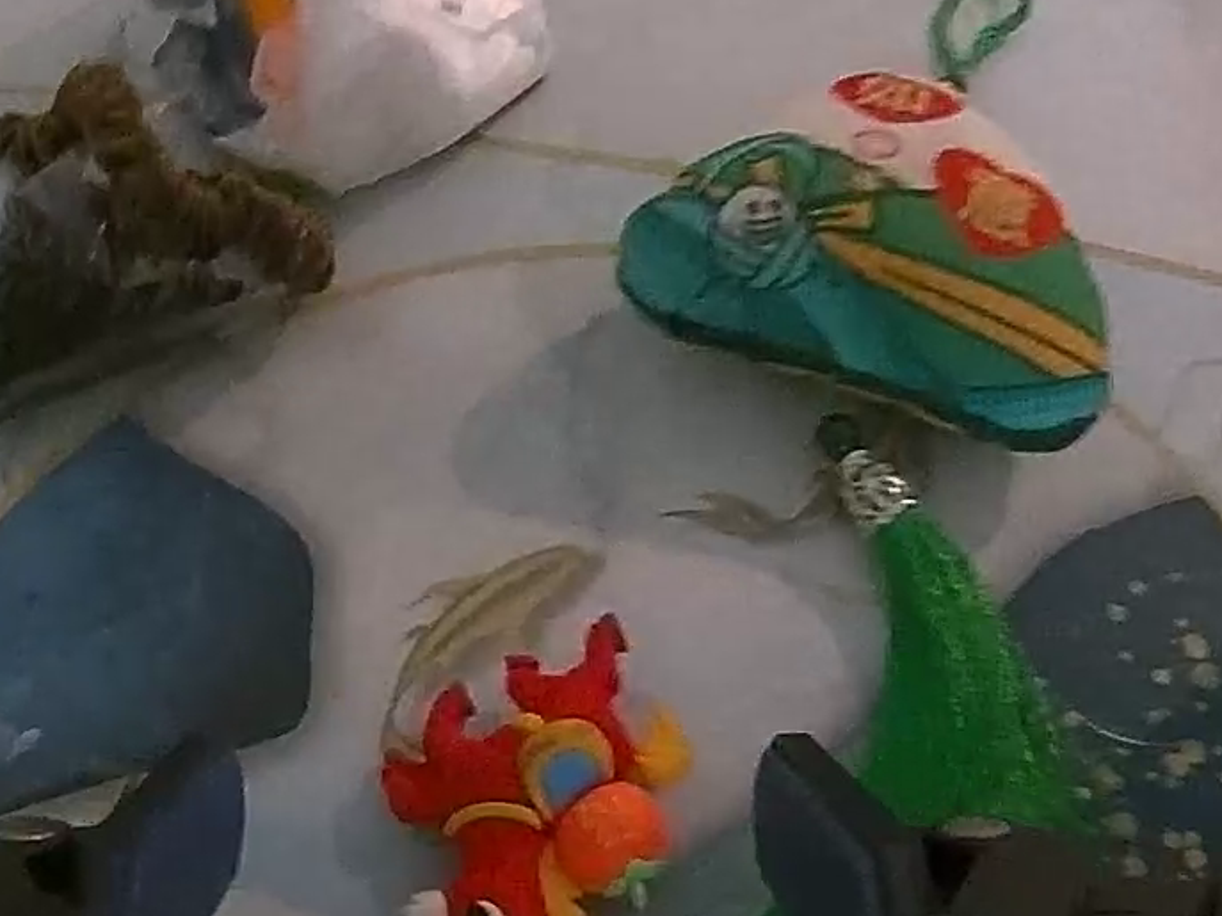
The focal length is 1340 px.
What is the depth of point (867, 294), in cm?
19.9
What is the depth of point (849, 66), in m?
0.280
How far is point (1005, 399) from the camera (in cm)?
19.7
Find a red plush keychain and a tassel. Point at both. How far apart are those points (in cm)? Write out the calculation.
Red plush keychain: pixel (546, 803), depth ~ 17.5 cm
Tassel: pixel (961, 731), depth ~ 18.3 cm
Gap across the image ~ 6.1 cm
Depth gap = 18.3 - 17.5 = 0.8 cm
Distance = sqrt(gap across the image**2 + depth gap**2) = sqrt(6.1**2 + 0.8**2) = 6.2 cm
